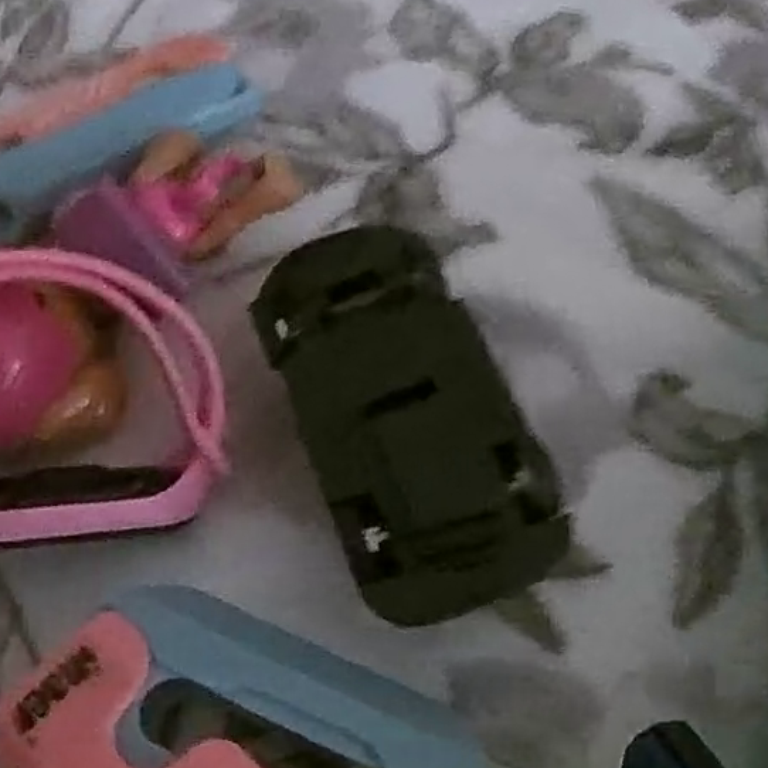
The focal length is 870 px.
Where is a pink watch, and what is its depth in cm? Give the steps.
Location: (70, 498)
Edge pixels: (29, 248), (57, 539)
Span in pixels = √((57 − 29)² + (539 − 248)²) = 292 px
Actual span ≈ 4.9 cm
Depth = focal length × actual span / span in pixels = 870 × 4.9 / 292 = 14.6 cm
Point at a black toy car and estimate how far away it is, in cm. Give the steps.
Location: (439, 485)
Edge pixels: (309, 459), (504, 381)
Span in pixels = √((504 − 309)² + (459 − 381)²) = 210 px
Actual span ≈ 3.4 cm
Depth = focal length × actual span / span in pixels = 870 × 3.4 / 210 = 14.1 cm
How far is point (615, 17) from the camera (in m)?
0.210
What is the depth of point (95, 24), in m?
0.238
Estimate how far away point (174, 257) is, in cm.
15.9
